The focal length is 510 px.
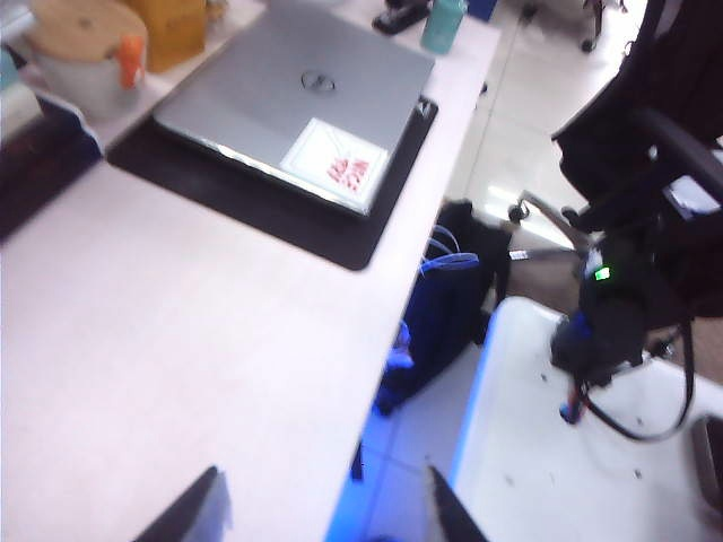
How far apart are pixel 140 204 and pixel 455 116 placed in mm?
404

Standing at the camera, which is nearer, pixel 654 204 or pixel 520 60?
pixel 654 204

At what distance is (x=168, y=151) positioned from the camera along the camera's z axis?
1.654 ft

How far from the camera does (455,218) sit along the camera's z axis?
1124mm

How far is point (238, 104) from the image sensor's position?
55.0cm

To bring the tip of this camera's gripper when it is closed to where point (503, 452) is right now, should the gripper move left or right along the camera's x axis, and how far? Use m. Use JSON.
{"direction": "right", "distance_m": 0.114}

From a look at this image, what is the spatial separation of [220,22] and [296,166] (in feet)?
0.88

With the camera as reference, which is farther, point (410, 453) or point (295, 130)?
point (410, 453)

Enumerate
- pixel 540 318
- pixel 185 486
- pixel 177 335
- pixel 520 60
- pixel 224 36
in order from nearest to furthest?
pixel 185 486 < pixel 177 335 < pixel 540 318 < pixel 224 36 < pixel 520 60

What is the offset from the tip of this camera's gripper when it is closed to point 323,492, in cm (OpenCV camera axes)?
(-2.4, 11.7, 26.6)

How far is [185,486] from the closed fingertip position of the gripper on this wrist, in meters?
0.29

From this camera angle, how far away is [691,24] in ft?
3.29

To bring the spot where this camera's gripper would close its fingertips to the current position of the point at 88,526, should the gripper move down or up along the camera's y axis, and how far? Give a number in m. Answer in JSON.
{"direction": "down", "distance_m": 0.118}

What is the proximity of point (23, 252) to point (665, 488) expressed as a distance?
55.5 cm

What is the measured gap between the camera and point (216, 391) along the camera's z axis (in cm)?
38.3

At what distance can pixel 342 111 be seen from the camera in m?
0.59

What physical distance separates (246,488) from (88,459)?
0.341ft

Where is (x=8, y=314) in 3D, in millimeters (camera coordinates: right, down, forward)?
(-266, 31, 377)

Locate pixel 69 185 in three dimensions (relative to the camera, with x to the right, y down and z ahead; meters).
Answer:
(-0.265, -0.076, 0.453)

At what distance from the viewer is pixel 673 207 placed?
3.485 ft

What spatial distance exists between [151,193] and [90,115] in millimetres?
113

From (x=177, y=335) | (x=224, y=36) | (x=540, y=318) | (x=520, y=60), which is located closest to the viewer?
(x=177, y=335)

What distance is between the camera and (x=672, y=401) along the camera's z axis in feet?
1.56

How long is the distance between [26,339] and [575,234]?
57.67 inches

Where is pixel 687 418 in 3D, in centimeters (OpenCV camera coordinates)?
(28.8, 13.3, 47.0)

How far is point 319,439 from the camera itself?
38.1 centimetres

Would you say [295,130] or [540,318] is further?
[295,130]
